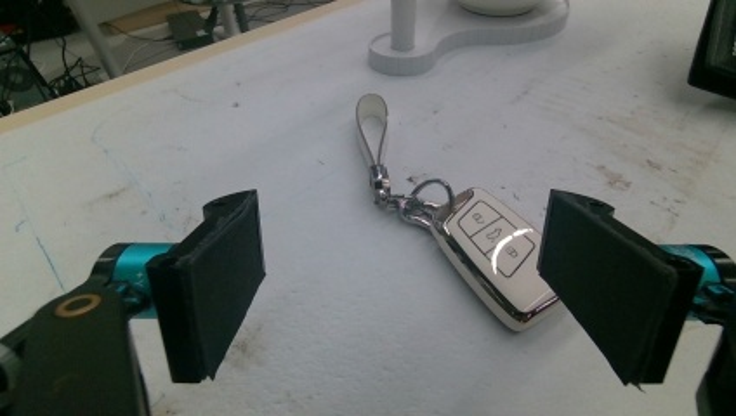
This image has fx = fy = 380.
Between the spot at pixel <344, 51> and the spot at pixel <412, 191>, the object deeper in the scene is the spot at pixel <344, 51>.
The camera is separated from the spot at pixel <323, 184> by two hundred fifteen millimetres.
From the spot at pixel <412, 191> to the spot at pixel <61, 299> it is one hundred sixty-six millimetres.
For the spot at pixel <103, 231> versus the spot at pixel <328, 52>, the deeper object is the spot at pixel <328, 52>.
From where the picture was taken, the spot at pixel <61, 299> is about sixty-seven millimetres away.
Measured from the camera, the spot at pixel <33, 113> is two hundred eighty-five millimetres away.
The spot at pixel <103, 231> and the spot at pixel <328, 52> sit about two hundred thirty-nine millimetres from each other.
